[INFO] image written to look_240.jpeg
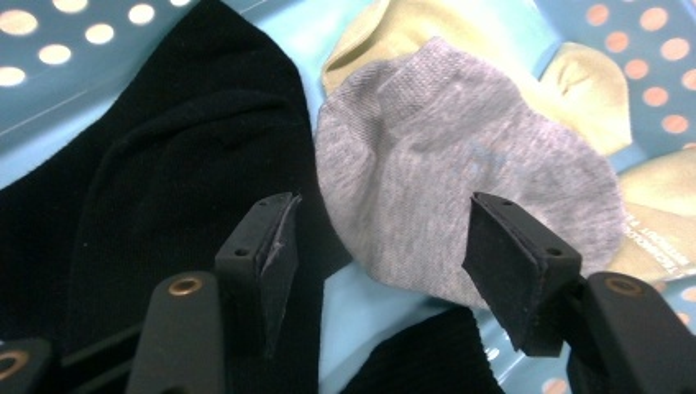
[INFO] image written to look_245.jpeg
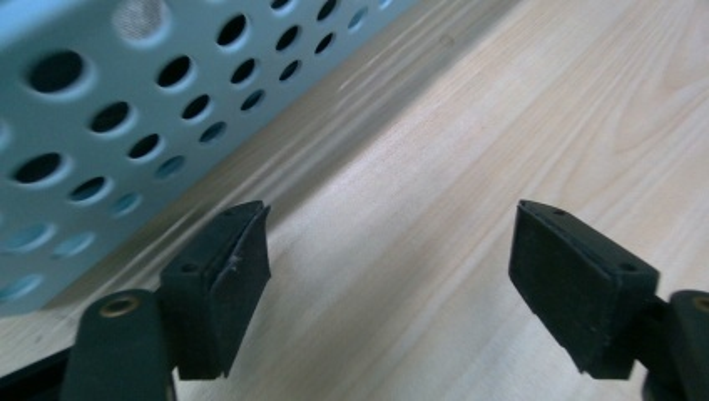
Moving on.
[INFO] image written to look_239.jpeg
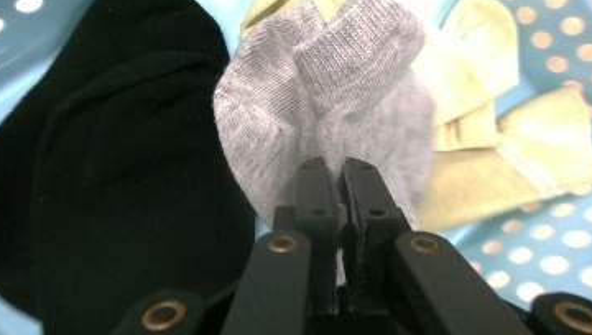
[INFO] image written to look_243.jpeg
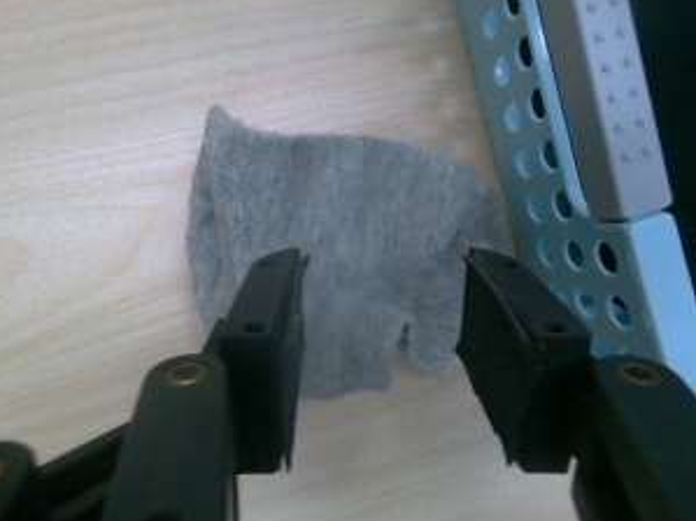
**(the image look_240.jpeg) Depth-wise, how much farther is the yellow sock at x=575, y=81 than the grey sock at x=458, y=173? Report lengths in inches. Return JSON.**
{"result_in": 1.4}

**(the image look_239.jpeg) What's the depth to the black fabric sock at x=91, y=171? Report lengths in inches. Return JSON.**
{"result_in": 5.2}

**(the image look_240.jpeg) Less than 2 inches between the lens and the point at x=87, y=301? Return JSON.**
{"result": false}

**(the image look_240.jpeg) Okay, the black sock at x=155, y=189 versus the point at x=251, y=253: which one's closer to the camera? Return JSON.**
{"result": "point at x=251, y=253"}

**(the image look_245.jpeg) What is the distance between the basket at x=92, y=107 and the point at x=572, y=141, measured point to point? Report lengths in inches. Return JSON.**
{"result_in": 6.2}

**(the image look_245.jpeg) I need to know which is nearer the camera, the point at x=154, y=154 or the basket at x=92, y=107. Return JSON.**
{"result": "basket at x=92, y=107"}

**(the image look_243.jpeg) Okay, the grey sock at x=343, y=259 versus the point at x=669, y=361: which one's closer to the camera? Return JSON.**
{"result": "point at x=669, y=361"}

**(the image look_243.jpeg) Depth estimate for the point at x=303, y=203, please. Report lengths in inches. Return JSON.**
{"result_in": 5.7}

